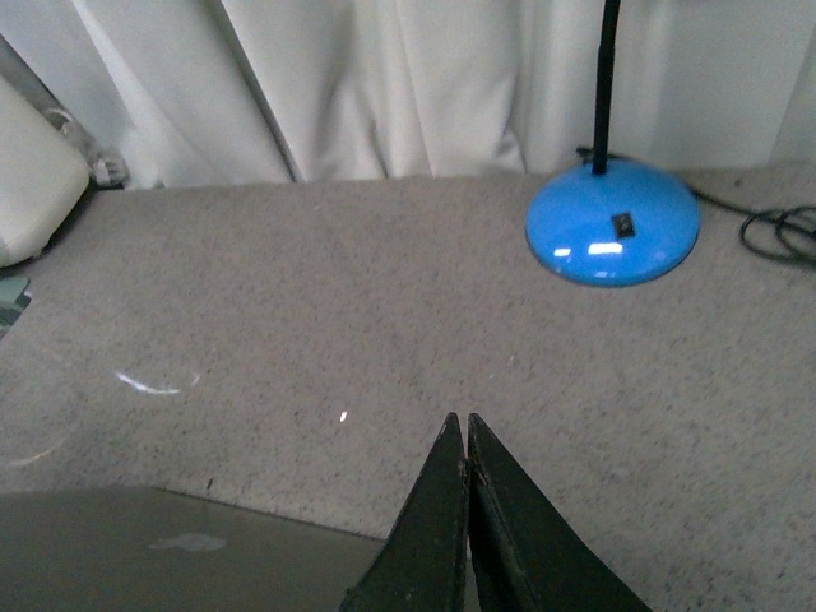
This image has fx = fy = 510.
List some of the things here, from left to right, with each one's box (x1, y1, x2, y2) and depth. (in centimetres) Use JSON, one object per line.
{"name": "white curtain", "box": [0, 0, 816, 187], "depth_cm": 51.0}
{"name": "white rounded object", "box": [0, 78, 89, 266], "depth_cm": 65.7}
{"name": "blue desk lamp", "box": [527, 0, 700, 287], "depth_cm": 40.3}

